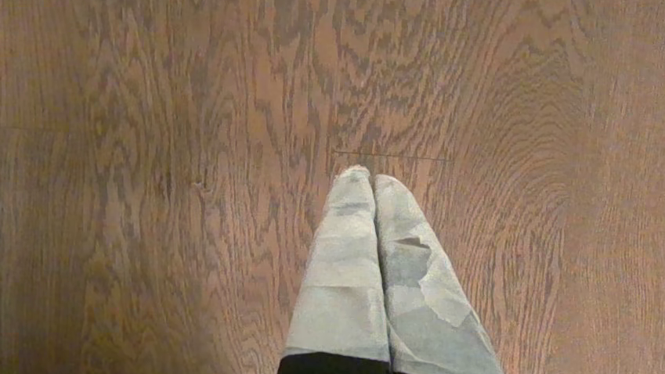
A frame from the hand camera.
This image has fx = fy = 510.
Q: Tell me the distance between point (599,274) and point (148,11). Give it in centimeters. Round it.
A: 56
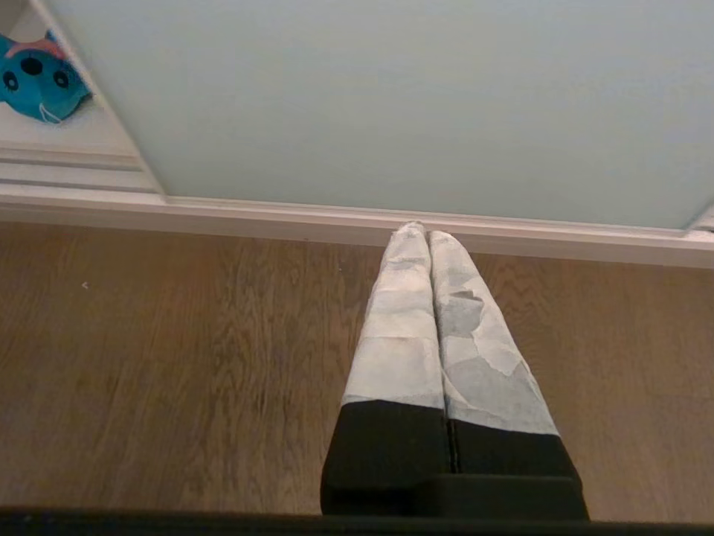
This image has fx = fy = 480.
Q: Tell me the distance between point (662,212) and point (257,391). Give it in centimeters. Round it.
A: 64
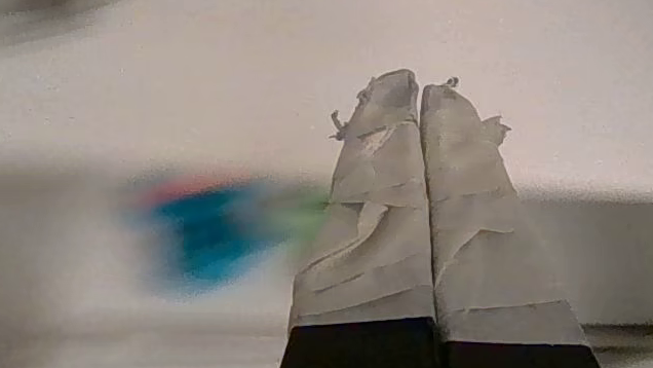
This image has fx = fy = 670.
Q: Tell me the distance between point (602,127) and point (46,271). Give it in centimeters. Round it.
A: 50
